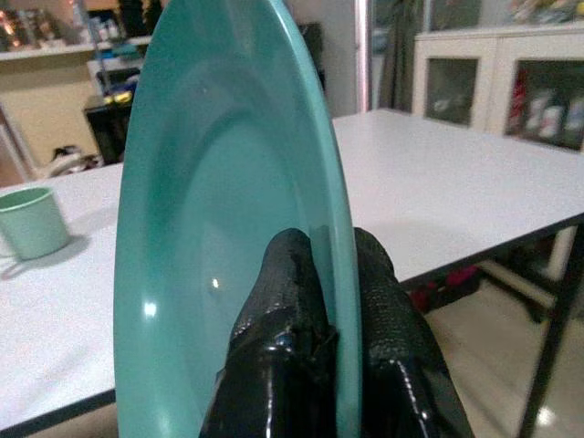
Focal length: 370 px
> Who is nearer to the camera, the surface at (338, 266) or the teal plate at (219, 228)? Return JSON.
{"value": "surface at (338, 266)"}
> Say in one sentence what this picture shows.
A gripper with black fingers holds a teal plate on edge beside a white table with a light green mug on it.
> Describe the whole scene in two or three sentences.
Two black gripper fingers hold a teal plate upright by its rim in front of a white table with a dark edge. A light green mug sits on the table at the left. In the blurry background there are a white cabinet with glass doors on the right and cluttered shelves on the left.
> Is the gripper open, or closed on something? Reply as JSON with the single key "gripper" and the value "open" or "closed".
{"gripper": "closed"}
